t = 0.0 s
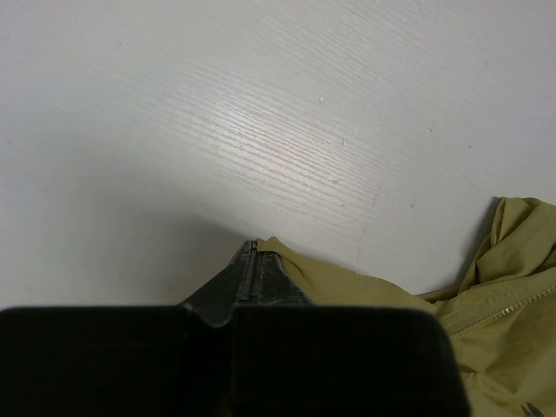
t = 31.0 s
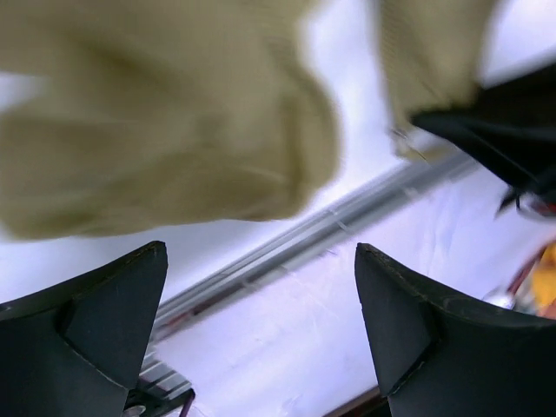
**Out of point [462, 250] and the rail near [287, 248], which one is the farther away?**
Point [462, 250] is farther.

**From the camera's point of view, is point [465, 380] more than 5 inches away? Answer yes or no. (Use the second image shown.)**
no

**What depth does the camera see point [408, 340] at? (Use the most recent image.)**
Roughly 3.6 inches.

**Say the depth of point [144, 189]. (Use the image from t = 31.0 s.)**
6.5 inches, roughly.

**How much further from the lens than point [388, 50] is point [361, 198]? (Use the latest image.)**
Just about 3.1 inches.

